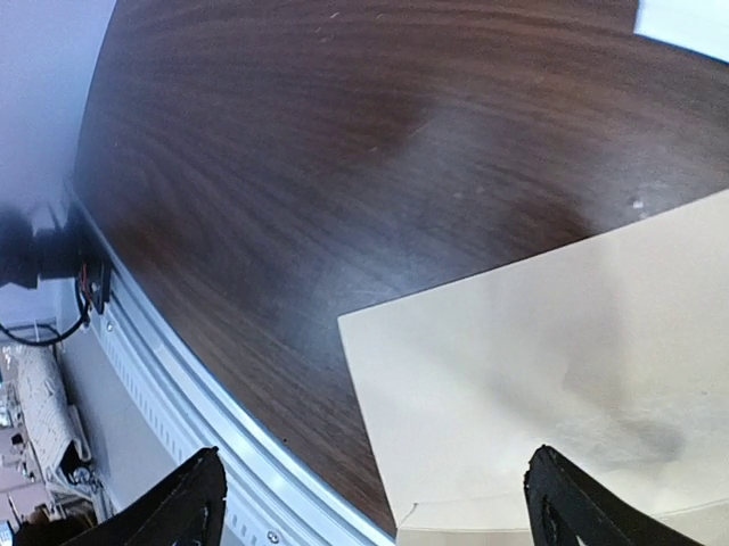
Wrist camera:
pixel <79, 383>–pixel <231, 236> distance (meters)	0.526
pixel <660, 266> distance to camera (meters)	0.099
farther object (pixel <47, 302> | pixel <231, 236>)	pixel <47, 302>
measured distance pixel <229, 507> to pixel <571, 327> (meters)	0.270
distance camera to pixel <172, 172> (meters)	0.253
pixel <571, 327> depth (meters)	0.117
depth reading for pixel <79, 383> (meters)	0.490
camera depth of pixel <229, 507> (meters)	0.244
